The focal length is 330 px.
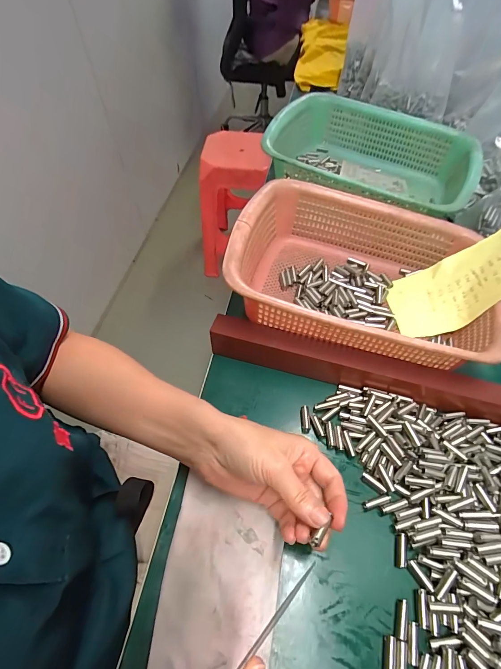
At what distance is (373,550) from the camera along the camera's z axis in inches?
9.56

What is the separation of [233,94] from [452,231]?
220.6 centimetres

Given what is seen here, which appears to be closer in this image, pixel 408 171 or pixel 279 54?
pixel 408 171

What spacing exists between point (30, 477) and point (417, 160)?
0.671 meters

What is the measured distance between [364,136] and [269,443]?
0.580 meters

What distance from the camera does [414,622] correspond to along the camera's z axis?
205mm

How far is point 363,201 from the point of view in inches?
17.10

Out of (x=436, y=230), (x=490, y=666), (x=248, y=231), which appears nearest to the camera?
(x=490, y=666)

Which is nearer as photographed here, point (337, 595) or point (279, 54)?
point (337, 595)

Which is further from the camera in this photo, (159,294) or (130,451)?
(159,294)

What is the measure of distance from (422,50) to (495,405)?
61.8 centimetres

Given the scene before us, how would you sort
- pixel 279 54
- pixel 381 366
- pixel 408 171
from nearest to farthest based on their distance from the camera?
pixel 381 366
pixel 408 171
pixel 279 54

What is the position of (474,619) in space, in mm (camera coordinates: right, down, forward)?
(161, 205, 198)

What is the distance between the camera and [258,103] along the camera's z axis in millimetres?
2238

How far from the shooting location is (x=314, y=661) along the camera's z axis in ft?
0.651

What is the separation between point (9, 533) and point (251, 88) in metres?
2.535

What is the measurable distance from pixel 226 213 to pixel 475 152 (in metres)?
1.389

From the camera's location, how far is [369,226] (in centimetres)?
44.8

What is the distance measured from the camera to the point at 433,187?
55.5 cm

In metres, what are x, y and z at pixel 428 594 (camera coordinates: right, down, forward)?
(0.136, 0.197, 0.215)

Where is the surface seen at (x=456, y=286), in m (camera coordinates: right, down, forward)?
(0.258, -0.058, 0.396)

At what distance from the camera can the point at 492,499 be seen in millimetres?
249

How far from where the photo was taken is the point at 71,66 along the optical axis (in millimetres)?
1344
